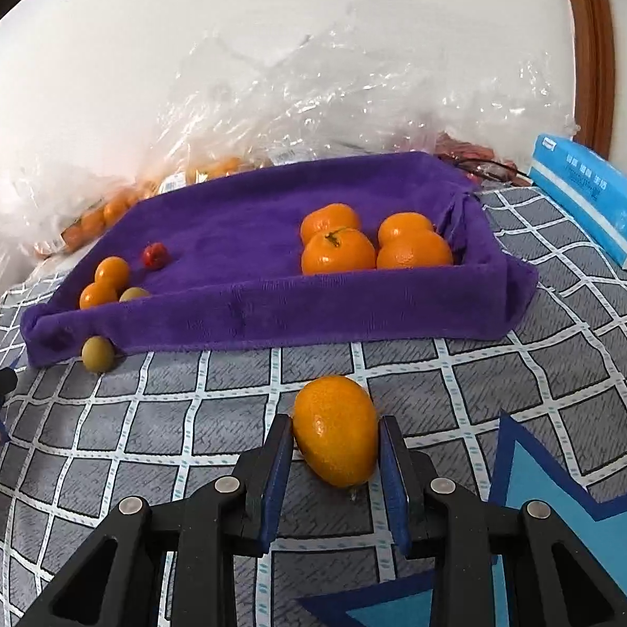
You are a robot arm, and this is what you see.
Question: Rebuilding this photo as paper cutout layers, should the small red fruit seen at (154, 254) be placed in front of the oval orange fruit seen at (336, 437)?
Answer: no

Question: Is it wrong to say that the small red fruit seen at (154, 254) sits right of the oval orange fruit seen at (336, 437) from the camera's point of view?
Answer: yes

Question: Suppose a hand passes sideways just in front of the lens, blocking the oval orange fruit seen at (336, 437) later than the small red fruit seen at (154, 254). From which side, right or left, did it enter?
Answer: left

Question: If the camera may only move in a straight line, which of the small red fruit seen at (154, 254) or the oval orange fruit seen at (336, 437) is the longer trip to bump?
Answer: the small red fruit

